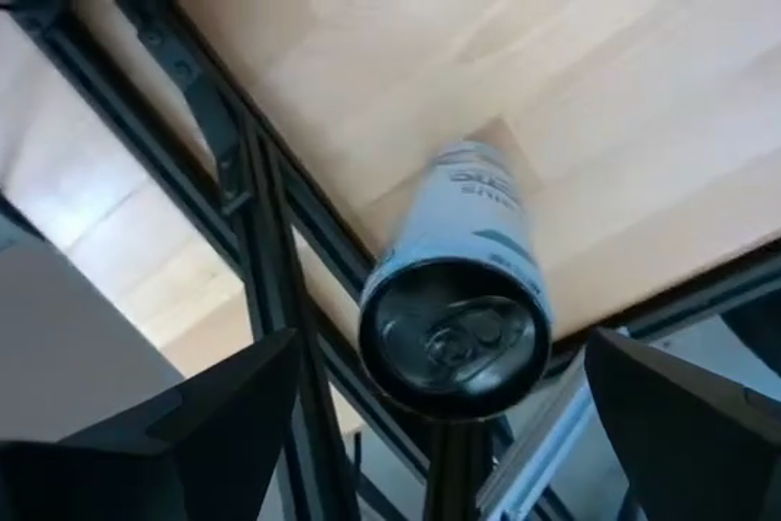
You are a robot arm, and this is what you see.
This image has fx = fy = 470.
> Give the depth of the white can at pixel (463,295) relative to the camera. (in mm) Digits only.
131
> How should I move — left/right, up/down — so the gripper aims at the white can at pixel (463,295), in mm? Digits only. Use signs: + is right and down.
(+9, -2)
